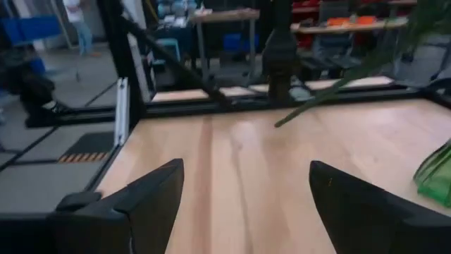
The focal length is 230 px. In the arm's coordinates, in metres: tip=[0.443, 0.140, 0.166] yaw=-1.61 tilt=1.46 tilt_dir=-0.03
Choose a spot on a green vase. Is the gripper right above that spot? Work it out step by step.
Green vase: pixel (437, 176)
Where the gripper would land: below the picture
Gap right in the picture ~ 0.251 m
Gap up in the picture ~ 0.149 m
Picture right, in the arm's axes = (cos(yaw), sin(yaw)) = (cos(-1.61), sin(-1.61)) = (-0.039, -0.999)
Picture up, in the arm's axes = (-sin(yaw), cos(yaw)) = (0.999, -0.039)
Move = gap right * picture right + gap up * picture up = 0.251 * (-0.039, -0.999) + 0.149 * (0.999, -0.039) = (0.139, -0.257) m
New position = tip + move = (0.443, 0.140) + (0.139, -0.257) = (0.582, -0.117) m
Length of the move = sqrt(0.139**2 + (-0.257)**2) = 0.292 m
Lined up (within 0.02 m)? 0.292 >= 0.02, so no
